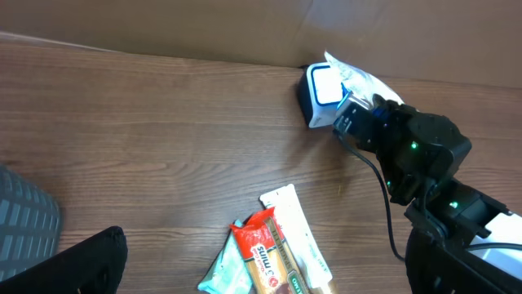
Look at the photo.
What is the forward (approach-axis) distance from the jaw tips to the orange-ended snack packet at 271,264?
24.7 cm

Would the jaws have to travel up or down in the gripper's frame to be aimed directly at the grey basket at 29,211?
Down

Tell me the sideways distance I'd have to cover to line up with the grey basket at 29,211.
Left by 31.4 cm

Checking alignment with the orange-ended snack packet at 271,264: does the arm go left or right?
Right

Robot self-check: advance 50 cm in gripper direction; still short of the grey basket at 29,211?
No

